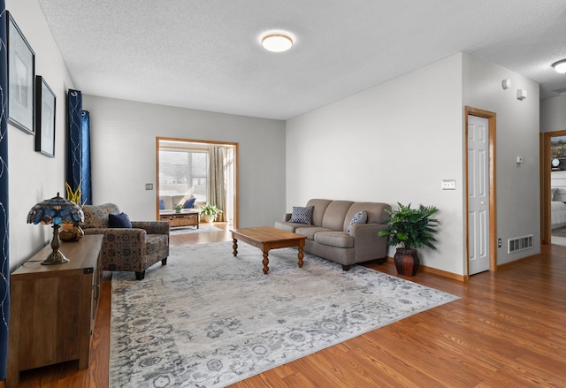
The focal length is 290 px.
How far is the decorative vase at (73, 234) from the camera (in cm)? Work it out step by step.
Edges: (59, 233), (83, 233)
Real size ≈ 22.1 cm
Size in the image = 83 - 59 = 24 px
Distance from the camera = focal length · real size / size in the image = 290 · 22.1 / 24 = 267.0 cm
